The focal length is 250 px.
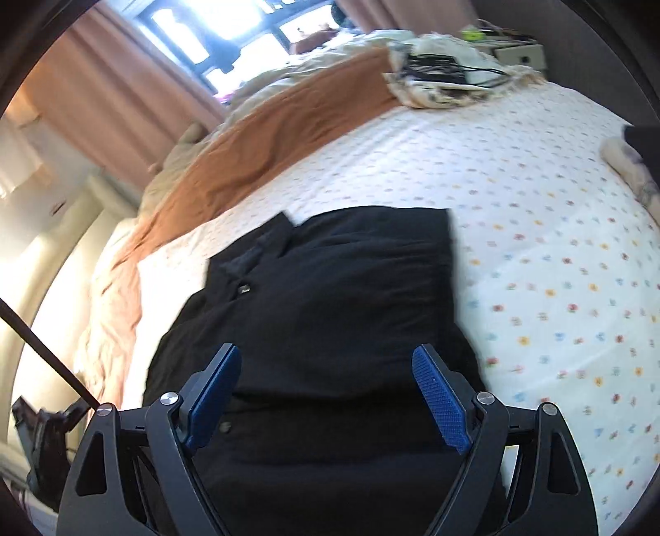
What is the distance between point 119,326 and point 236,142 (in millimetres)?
649

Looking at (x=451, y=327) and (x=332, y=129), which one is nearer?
(x=451, y=327)

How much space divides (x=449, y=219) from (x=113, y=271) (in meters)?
1.056

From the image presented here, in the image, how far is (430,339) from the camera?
0.180 meters

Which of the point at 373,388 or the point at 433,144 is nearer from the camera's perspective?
the point at 373,388

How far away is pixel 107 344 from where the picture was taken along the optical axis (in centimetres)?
58.9

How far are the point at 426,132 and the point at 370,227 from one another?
0.239 meters

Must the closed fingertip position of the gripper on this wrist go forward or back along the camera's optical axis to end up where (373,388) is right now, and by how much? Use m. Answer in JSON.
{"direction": "forward", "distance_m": 0.047}

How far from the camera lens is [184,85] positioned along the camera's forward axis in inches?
33.58

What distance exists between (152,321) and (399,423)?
66.7 cm

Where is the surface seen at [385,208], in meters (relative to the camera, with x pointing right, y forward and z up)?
(0.073, 0.308, 0.090)

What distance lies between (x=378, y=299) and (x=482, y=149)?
0.884 ft

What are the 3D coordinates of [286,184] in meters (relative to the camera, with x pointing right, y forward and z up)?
(-0.087, 0.537, 0.210)

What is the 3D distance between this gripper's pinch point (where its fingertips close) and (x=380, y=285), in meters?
0.106

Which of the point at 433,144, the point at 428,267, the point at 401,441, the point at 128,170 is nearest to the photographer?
the point at 401,441

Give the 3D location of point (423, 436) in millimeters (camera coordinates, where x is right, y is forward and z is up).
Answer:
(67, 148, -108)

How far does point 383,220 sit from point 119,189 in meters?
1.736

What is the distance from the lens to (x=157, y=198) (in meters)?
0.812

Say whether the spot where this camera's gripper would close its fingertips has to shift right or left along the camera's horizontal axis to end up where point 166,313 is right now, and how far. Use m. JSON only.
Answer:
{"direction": "left", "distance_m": 0.398}

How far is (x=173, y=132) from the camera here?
3.509 feet

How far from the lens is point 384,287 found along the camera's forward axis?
217 mm

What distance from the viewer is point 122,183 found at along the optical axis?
117.5 centimetres

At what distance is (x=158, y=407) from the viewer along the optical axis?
64 mm

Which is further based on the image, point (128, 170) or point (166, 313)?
point (128, 170)

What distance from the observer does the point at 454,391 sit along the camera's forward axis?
0.250 feet

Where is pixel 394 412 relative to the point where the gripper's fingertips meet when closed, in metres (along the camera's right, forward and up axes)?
(0.049, 0.042, -0.061)

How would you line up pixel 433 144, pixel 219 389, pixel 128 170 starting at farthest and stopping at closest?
1. pixel 128 170
2. pixel 433 144
3. pixel 219 389
